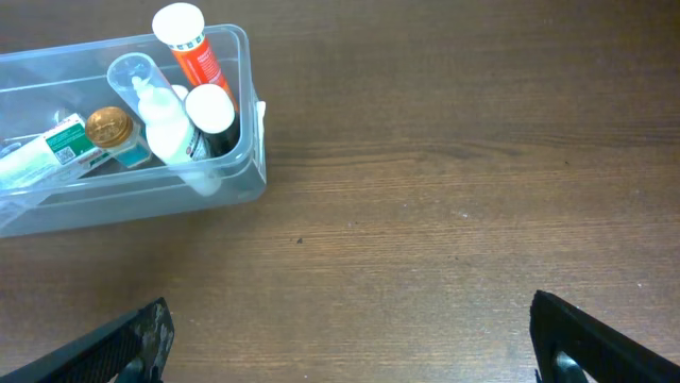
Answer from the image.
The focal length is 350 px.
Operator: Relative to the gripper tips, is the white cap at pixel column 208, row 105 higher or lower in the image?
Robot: higher
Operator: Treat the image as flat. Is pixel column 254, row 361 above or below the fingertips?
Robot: below
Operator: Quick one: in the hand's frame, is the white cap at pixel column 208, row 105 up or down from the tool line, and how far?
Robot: up: 1.0 in
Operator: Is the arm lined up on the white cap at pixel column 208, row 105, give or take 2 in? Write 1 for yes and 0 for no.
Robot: 0
